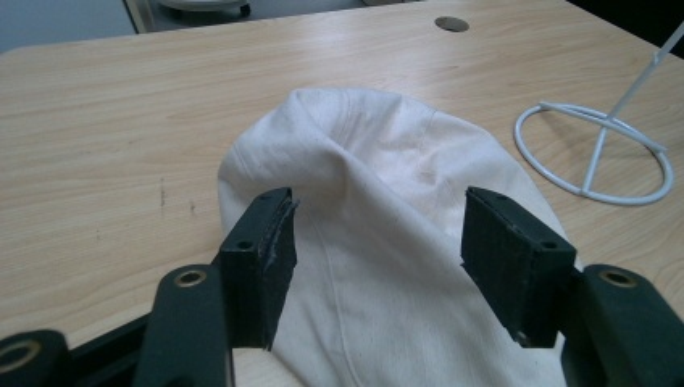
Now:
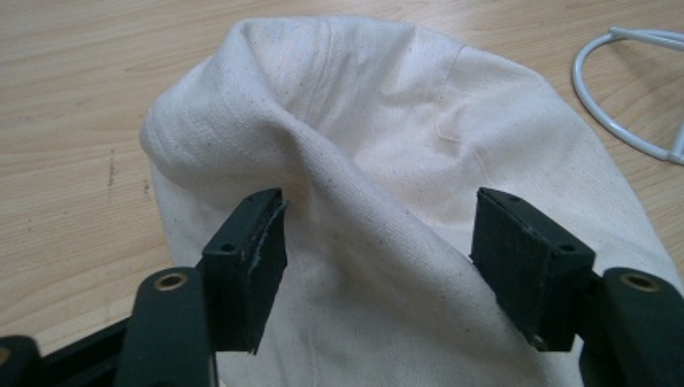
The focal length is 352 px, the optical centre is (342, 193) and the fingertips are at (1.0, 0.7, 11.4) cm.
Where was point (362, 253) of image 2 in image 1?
[382, 234]
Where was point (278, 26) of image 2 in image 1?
[316, 94]
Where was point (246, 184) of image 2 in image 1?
[299, 193]
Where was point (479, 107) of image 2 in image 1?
[448, 152]
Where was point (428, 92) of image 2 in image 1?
[411, 141]
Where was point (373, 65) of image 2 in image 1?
[375, 121]
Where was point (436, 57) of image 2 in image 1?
[417, 117]
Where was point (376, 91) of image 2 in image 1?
[376, 139]
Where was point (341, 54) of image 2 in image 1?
[356, 113]
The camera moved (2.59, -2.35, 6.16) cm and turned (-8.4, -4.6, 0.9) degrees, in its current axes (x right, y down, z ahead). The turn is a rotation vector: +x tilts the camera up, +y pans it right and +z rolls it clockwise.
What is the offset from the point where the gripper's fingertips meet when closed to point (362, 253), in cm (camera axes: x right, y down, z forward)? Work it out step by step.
In image 1: (382, 234)
Lens distortion: small
With the camera's turn undone = (382, 234) rotated by (8.4, 4.6, -0.9) degrees = (411, 182)
Disparity in y = 182 - 253 = -71 px
Pixels from centre = 182 - 193 = -11 px
Depth = (focal length * move down - pixels from centre * move ahead) / disparity = (352 * (-2.35) - (-11) * 6.16) / (-71) = (-827.2 - (-67.76)) / (-71) = -759.44 / (-71) = 10.7 cm
Right of the camera = (x - centre x) * depth / focal length = (362 - 342) * 10.7 / 352 = 0.6 cm
Down from the camera = (y - centre y) * depth / focal length = (253 - 193) * 10.7 / 352 = 1.8 cm
From the fingertips = (right, down, depth) - fingertips = (0.6, 1.8, 10.7) - (1.0, 0.7, 11.4) = (-0.4, 1.1, -0.7) cm
Between the fingers? yes
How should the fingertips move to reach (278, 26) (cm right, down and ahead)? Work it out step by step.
In image 1: (316, 94)
Lens distortion: small
With the camera's turn undone = (316, 94) rotated by (8.4, 4.6, -0.9) degrees = (342, 36)
Disparity in x = 342 - 278 = 64 px
Pixels from centre = 342 - 342 = 0 px
Depth = (focal length * move right - pixels from centre * move ahead) / disparity = (352 * 2.59 - 0 * 6.16) / 64 = (911.68 - 0) / 64 = 911.68 / 64 = 14.2 cm
Right of the camera = (x - centre x) * depth / focal length = (278 - 342) * 14.2 / 352 = -2.6 cm
Down from the camera = (y - centre y) * depth / focal length = (26 - 193) * 14.2 / 352 = -6.7 cm
From the fingertips = (right, down, depth) - fingertips = (-2.6, -6.7, 14.2) - (1.0, 0.7, 11.4) = (-3.6, -7.4, 2.8) cm
Between the fingers? no
